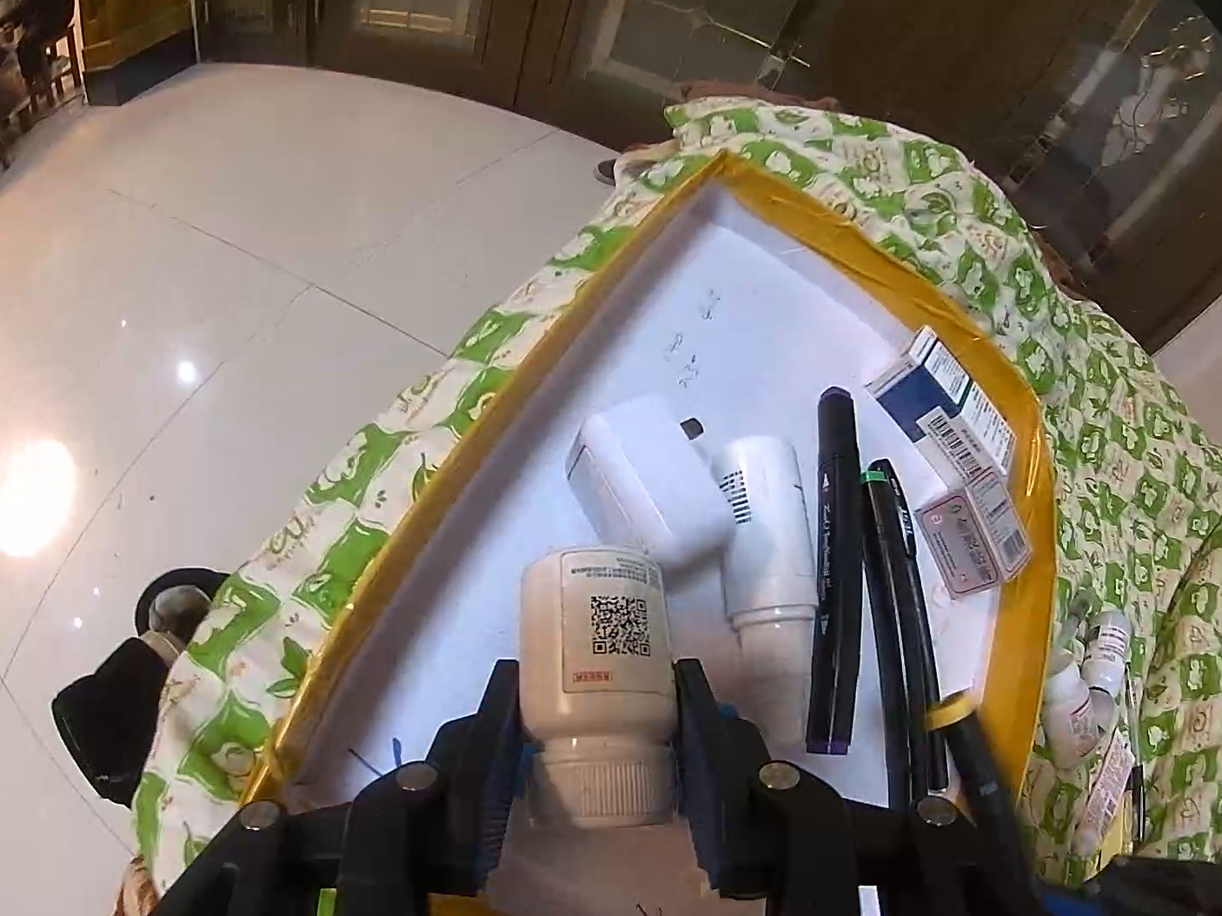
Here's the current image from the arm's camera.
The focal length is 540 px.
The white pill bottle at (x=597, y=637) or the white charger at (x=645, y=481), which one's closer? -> The white pill bottle.
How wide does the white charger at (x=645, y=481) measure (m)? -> About 0.038 m.
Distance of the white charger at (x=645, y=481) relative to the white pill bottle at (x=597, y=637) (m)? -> Best guess: 0.052 m.
